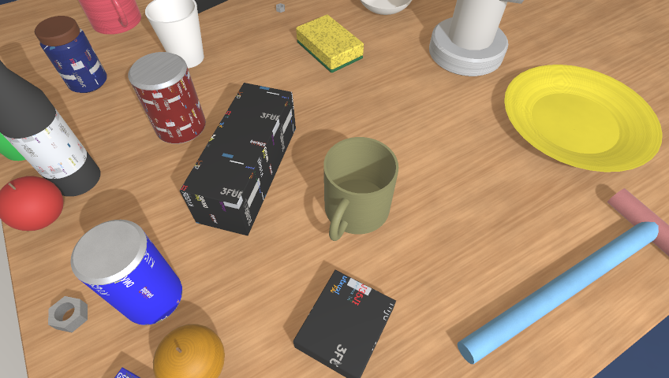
Answer this for the image: the box at 241,159 closer to the camera than the surface at 131,248?
No
What's the 3D distance the box at 241,159 to the surface at 123,37? No need to be exact.
Approximately 0.44 m
The surface at 341,313 or the can at 168,96, farther from camera?
The can at 168,96
Depth-wise, the surface at 123,37 or the surface at 572,144: which comes first?
The surface at 572,144
I'm trying to tell which is farther from the camera, the surface at 581,224 or the surface at 600,131.
The surface at 600,131
What is the distance between the camera and the mug at 359,176? No need to be exact.
Approximately 0.56 m
